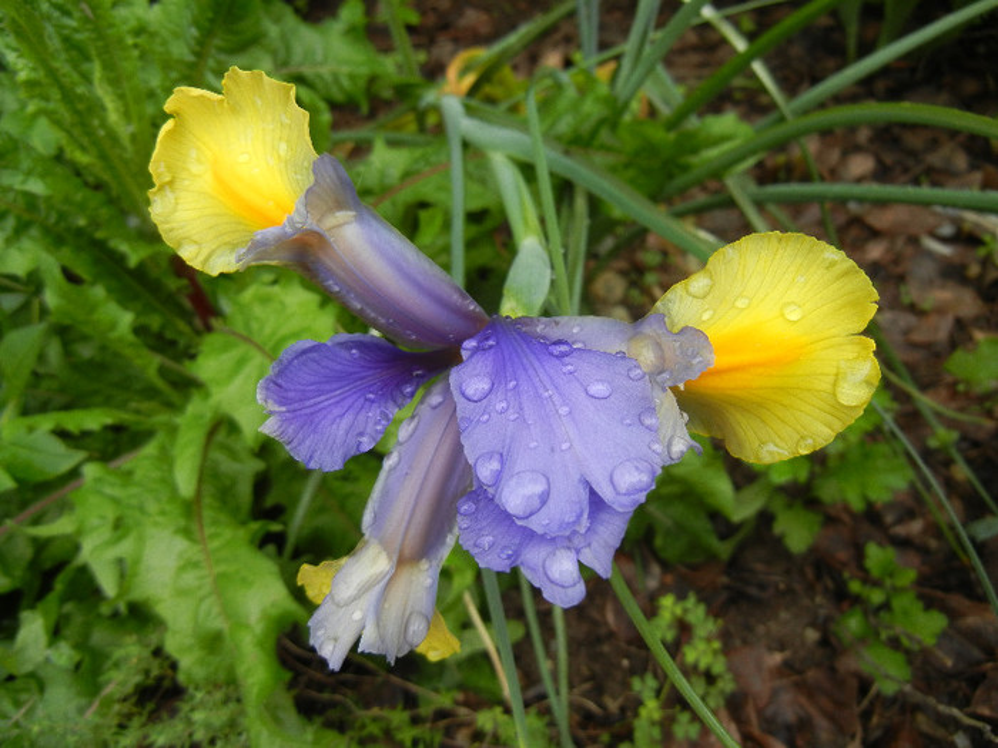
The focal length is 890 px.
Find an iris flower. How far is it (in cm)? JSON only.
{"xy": [492, 382], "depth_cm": 10.4}
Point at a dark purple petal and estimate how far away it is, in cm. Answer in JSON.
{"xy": [367, 264], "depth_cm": 11.4}
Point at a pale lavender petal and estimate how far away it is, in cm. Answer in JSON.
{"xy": [398, 540], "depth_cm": 11.4}
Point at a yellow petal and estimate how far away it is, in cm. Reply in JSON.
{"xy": [777, 344], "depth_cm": 10.6}
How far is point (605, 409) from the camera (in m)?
0.102
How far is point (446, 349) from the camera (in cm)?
12.2
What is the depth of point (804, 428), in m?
0.108
